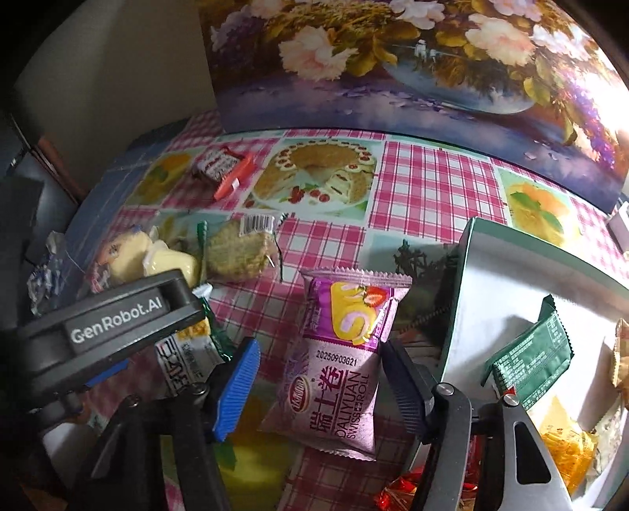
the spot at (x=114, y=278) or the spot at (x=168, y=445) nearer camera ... spot at (x=168, y=445)
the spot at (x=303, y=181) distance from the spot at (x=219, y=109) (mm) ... 200
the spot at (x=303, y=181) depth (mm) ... 211
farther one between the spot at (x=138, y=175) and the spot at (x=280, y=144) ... spot at (x=138, y=175)
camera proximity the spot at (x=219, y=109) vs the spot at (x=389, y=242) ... spot at (x=389, y=242)
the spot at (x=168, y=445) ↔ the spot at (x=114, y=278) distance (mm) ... 151
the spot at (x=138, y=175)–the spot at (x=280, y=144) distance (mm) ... 286
